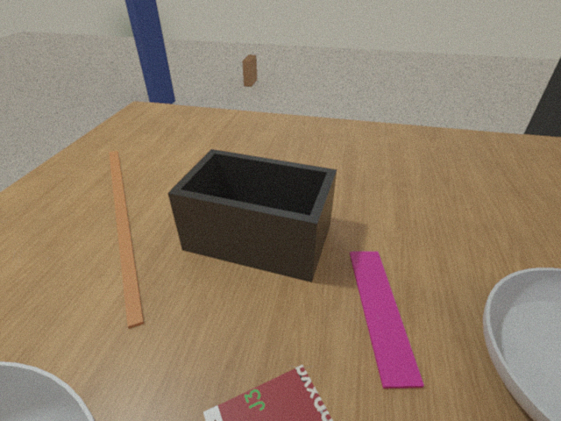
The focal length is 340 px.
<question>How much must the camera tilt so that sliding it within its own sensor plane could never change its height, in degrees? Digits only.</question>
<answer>51</answer>
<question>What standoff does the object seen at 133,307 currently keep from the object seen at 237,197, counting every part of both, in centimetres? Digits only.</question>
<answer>4.3</answer>
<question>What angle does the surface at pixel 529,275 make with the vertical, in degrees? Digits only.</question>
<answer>10</answer>
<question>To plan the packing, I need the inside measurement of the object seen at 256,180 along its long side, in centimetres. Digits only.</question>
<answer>11.4</answer>
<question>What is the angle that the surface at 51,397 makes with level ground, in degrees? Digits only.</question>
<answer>73</answer>
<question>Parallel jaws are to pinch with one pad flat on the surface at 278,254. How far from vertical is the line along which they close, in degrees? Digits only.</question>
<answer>90</answer>
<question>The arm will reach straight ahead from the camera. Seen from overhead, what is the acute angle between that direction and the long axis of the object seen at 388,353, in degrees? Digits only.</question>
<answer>1</answer>
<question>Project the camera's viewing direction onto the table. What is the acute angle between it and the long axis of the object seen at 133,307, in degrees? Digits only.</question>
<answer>24</answer>
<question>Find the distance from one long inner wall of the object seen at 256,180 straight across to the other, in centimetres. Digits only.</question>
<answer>6.6</answer>
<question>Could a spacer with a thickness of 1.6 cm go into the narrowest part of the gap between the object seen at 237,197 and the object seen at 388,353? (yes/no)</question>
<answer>yes</answer>
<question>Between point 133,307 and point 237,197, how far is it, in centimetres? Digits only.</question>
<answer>14.8</answer>
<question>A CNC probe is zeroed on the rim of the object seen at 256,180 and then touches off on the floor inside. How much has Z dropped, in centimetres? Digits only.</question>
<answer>6.1</answer>
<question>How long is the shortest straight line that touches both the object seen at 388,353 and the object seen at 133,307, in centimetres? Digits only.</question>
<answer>17.4</answer>
